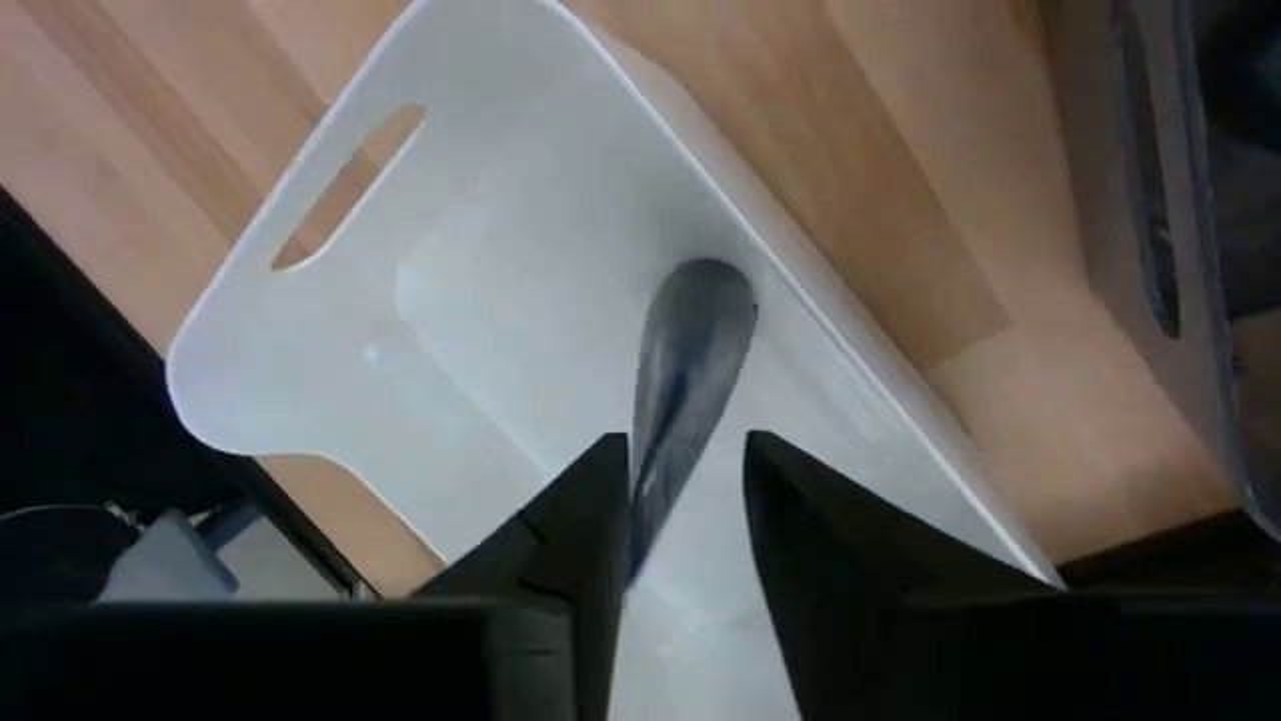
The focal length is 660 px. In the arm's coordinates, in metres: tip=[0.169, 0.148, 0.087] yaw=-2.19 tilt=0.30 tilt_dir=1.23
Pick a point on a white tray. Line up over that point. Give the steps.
White tray: pixel (481, 301)
Where the gripper would land: (763, 293)
Error right in the image ≈ -0.093 m
Error up in the image ≈ -0.014 m
Image right, in the arm's axes = (cos(yaw), sin(yaw)) = (cos(-2.19), sin(-2.19)) = (-0.580, -0.814)
Image up, in the arm's axes = (-sin(yaw), cos(yaw)) = (0.814, -0.580)
Move = error right × image right + error up × image up = -0.093 × (-0.580, -0.814) + (-0.014) × (0.814, -0.580) = (0.043, 0.084) m
Target = tip + move = (0.169, 0.148) + (0.043, 0.084) = (0.212, 0.232) m
Length of the move = √(0.043² + 0.084²) = 0.094 m
Lined up before the move (within 0.02 m)? 0.094 ≥ 0.02, so no
